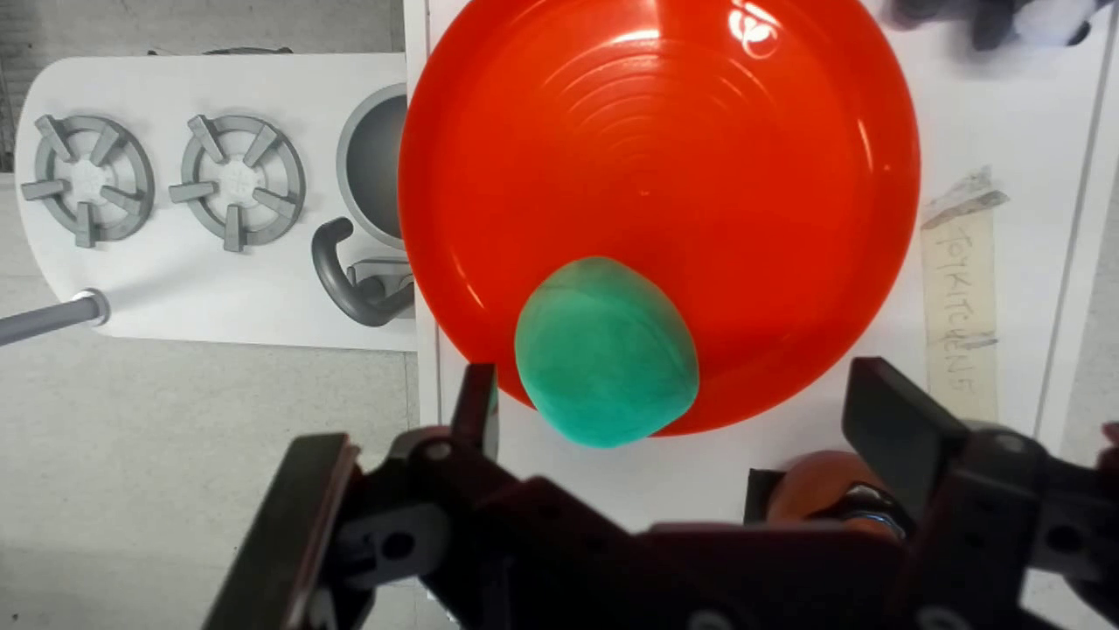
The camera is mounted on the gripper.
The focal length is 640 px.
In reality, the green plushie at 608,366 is 56 mm wide.
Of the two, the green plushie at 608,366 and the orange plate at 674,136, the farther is the orange plate.
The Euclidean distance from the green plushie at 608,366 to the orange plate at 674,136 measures 97 mm.
